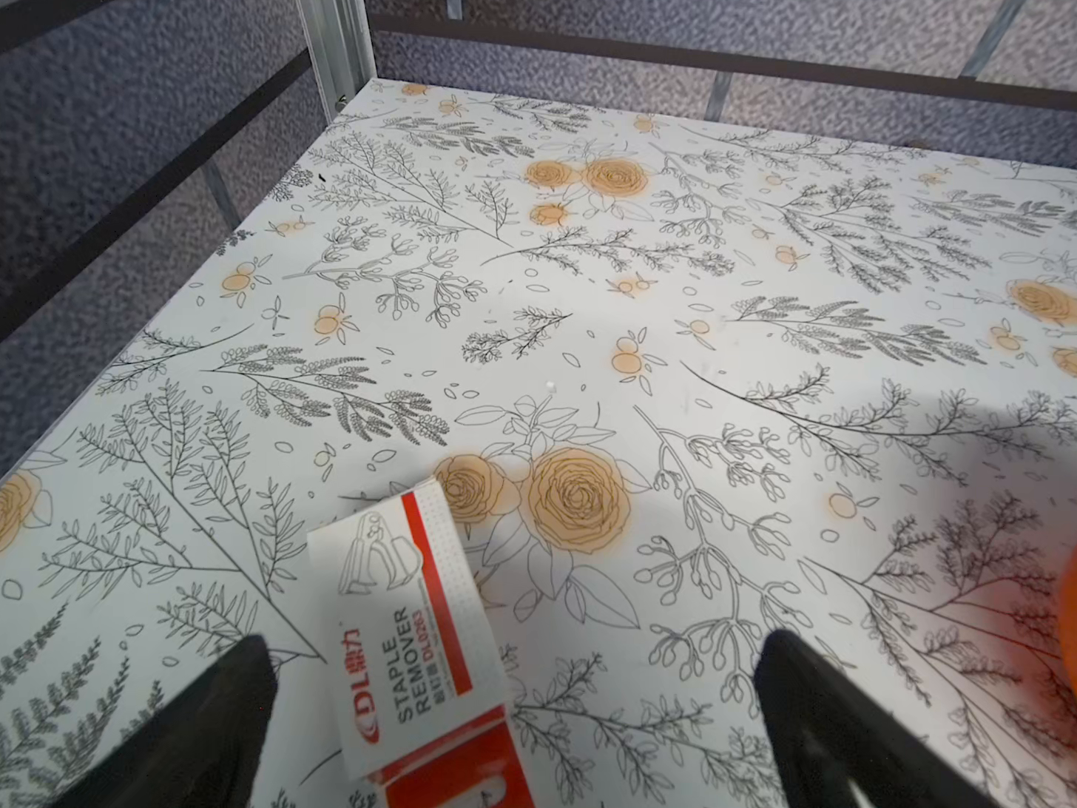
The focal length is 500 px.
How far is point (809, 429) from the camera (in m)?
0.202
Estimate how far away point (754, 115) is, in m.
0.352
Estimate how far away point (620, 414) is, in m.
0.207
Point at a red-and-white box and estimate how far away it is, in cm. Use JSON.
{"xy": [416, 668], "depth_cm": 12.4}
